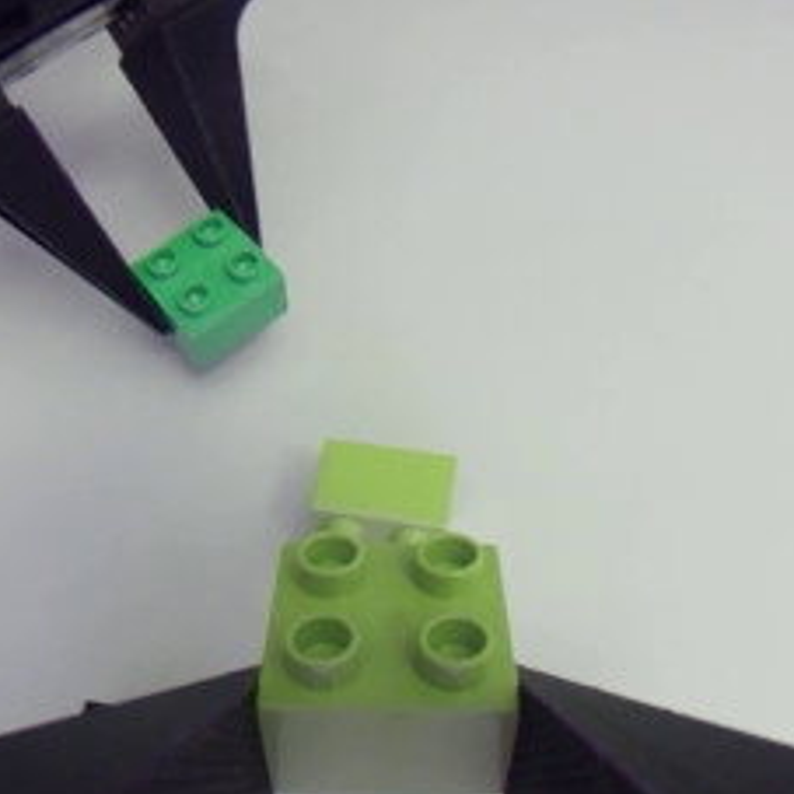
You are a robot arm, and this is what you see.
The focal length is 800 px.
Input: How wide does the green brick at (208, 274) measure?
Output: 31 mm
